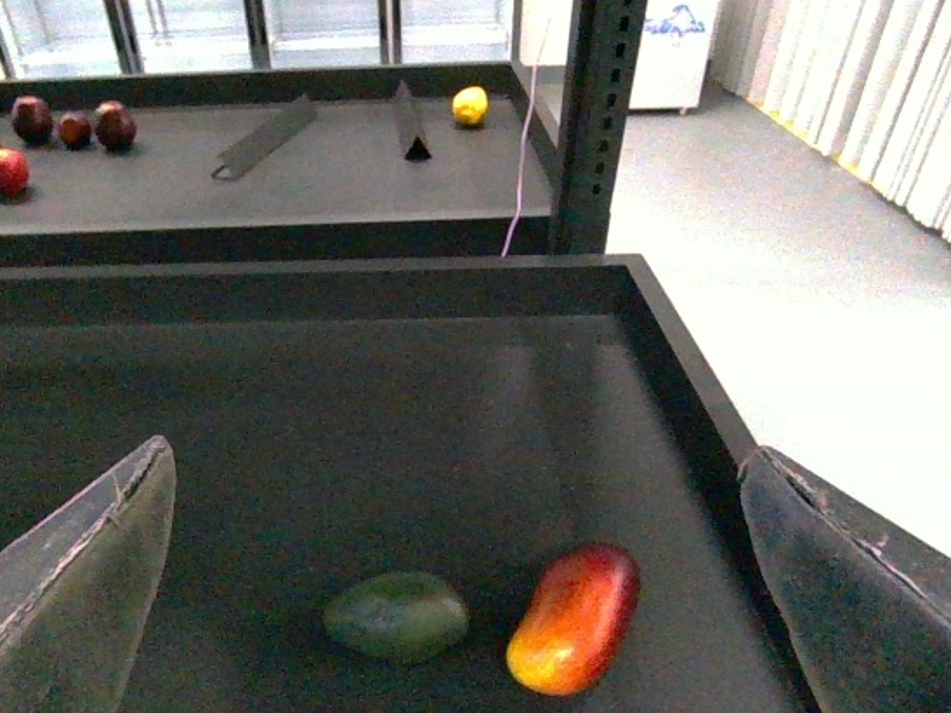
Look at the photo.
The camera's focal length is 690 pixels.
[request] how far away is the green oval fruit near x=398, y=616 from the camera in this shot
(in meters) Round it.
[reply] Around 0.47 meters.
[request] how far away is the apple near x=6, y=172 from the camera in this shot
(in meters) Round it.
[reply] Around 1.12 meters.
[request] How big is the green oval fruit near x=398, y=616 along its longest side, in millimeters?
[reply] I make the green oval fruit near x=398, y=616 about 101 millimeters.
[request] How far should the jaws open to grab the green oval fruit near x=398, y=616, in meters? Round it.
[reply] The green oval fruit near x=398, y=616: about 0.06 meters.
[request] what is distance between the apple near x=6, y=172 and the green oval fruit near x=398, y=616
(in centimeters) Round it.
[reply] approx 102 centimeters
